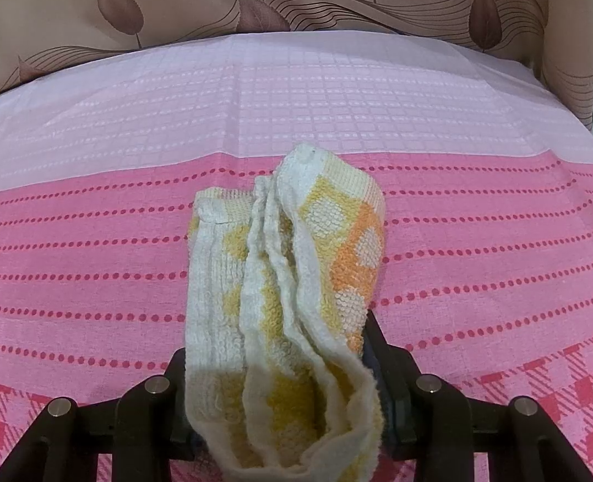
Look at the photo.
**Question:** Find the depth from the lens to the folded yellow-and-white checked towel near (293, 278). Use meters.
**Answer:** 0.092 meters

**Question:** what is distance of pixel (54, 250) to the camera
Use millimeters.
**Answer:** 146 millimeters

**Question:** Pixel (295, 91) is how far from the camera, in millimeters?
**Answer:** 235 millimeters

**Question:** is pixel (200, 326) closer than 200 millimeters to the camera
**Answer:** yes

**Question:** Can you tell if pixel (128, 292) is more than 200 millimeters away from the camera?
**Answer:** no

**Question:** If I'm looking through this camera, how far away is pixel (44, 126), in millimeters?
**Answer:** 220 millimeters

